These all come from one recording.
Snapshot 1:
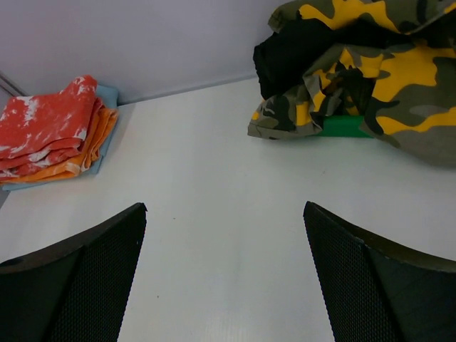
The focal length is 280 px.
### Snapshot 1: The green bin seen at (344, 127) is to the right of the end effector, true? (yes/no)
yes

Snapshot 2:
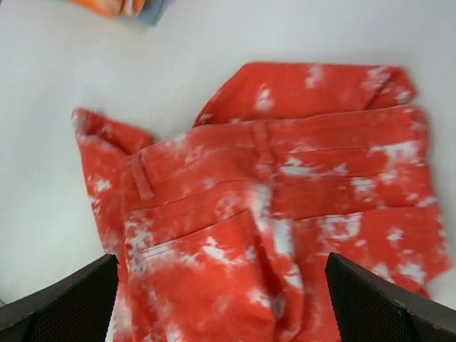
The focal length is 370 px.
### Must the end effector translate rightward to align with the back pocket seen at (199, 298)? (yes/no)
no

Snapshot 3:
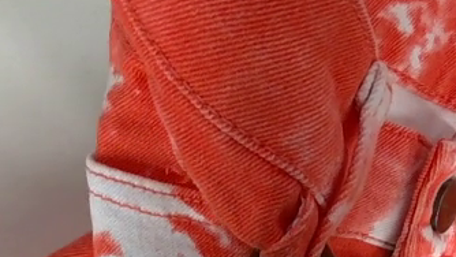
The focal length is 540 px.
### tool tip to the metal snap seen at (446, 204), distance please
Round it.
approximately 0.06m

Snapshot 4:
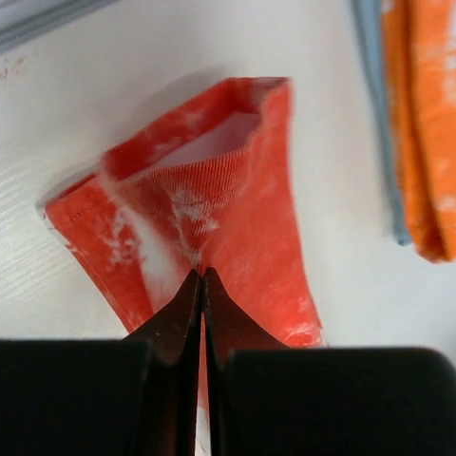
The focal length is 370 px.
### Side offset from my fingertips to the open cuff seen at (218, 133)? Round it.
0.01m to the right

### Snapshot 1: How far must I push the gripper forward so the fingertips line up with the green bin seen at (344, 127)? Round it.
approximately 0.27m

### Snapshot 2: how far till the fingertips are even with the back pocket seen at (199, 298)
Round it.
approximately 0.11m

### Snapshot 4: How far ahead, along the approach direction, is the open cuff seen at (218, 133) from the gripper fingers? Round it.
approximately 0.10m

